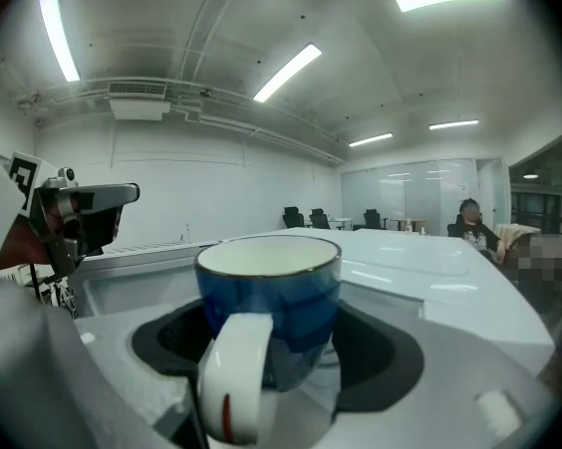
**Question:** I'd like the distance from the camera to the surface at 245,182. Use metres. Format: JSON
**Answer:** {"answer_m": 3.454}

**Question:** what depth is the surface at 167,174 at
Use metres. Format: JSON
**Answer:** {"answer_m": 2.369}

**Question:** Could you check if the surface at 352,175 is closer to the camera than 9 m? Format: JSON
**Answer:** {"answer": true}

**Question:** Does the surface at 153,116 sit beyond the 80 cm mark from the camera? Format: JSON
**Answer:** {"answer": true}

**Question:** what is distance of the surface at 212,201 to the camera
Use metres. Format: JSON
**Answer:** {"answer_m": 2.988}

